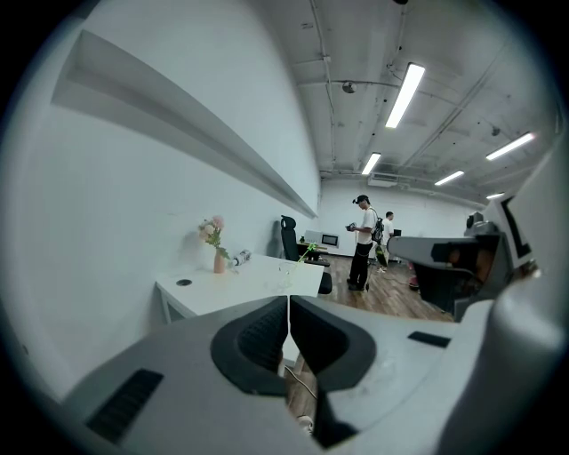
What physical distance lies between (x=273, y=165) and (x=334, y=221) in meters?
4.447

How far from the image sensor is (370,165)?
308.8 centimetres

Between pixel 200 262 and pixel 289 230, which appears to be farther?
pixel 289 230

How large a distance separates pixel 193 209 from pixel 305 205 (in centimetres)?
238.5

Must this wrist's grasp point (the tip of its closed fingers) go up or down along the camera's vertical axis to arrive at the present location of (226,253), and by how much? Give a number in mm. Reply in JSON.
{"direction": "down", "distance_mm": 78}

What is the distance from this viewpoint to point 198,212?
62.8 cm

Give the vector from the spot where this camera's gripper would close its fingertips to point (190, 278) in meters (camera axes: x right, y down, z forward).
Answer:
(-0.448, 0.182, 0.413)

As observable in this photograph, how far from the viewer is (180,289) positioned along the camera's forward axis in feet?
1.365

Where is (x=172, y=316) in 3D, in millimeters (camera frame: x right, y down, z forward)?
(-518, 409, 437)

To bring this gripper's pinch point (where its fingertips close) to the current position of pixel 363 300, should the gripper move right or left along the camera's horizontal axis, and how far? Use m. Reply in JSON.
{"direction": "right", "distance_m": 1.187}

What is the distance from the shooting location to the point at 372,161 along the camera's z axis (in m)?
2.858

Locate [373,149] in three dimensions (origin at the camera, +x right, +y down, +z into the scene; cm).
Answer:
(249.2, -222.2, 308.6)

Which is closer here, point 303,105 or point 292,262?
point 292,262

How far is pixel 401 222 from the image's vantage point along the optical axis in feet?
13.687

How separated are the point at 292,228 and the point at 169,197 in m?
1.430

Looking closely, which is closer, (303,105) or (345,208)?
(303,105)

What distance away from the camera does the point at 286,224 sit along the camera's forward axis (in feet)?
4.918

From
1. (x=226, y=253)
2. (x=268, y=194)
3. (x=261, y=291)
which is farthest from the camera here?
(x=268, y=194)

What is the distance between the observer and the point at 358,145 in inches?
119.90

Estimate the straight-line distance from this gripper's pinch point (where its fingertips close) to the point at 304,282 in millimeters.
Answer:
609

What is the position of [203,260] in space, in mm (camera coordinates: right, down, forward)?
(-461, 184, 668)

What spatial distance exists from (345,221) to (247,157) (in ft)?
15.563

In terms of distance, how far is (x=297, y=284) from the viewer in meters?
0.628

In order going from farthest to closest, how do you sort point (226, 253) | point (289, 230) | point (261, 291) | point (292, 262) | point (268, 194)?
1. point (289, 230)
2. point (268, 194)
3. point (292, 262)
4. point (226, 253)
5. point (261, 291)

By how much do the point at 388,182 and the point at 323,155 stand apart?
8.479ft

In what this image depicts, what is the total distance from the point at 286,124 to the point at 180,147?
1192mm

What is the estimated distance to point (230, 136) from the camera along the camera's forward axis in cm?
61.4
